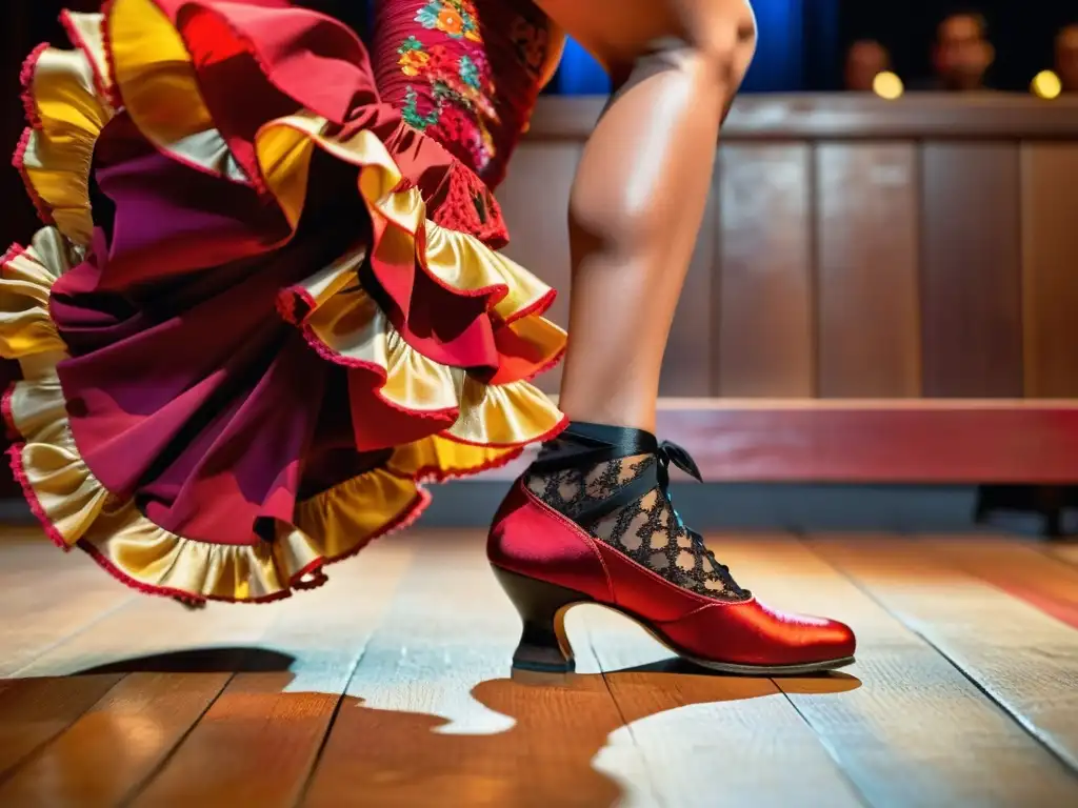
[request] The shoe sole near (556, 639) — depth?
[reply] ~1001 mm
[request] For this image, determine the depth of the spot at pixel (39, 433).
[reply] ~988 mm
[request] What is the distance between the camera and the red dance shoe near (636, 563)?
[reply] ~973 mm
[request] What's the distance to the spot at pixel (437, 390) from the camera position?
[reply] ~925 mm
